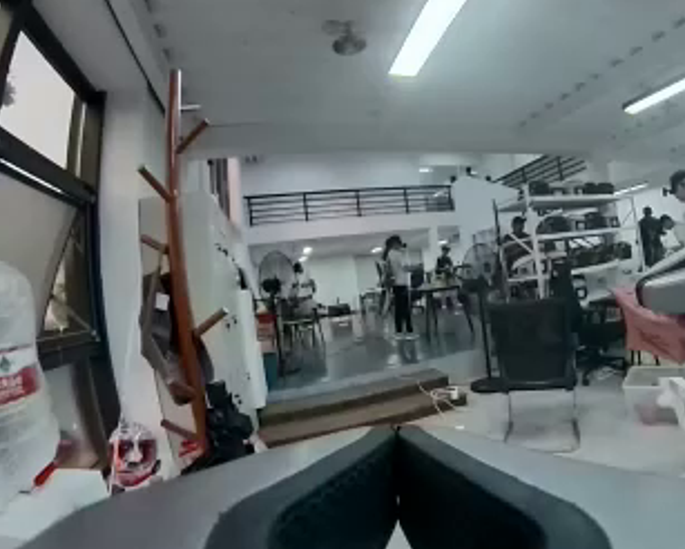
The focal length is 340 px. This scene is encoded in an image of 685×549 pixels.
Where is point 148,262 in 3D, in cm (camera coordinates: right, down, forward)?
(-109.4, -6.2, 181.4)

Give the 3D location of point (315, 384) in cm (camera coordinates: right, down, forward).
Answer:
(-29.5, 115.7, 348.1)

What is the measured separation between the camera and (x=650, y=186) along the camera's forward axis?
11.104 ft

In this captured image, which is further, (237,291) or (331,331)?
(331,331)

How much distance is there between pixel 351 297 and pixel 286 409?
1.783 meters

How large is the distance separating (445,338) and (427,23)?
351.7 centimetres

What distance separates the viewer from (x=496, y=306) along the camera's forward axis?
1897 millimetres

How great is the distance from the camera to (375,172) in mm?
4181

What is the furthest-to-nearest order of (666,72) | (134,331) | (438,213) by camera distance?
(438,213)
(666,72)
(134,331)

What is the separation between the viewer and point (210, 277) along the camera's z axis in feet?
6.163

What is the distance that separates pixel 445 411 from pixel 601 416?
1244mm

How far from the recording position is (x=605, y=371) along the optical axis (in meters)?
2.591

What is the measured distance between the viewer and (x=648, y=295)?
187 mm

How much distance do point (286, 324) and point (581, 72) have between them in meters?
4.268

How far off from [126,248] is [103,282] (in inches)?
8.83

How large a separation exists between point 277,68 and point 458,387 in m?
3.286

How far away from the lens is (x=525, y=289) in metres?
3.266

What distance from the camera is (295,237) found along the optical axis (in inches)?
166.23

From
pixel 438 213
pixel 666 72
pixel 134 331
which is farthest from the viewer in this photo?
pixel 438 213

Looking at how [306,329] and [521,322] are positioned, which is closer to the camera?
[521,322]

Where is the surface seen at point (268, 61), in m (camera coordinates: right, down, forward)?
(-0.585, -1.562, 2.246)

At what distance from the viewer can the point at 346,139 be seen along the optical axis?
3.421 metres

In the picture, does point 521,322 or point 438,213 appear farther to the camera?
point 438,213
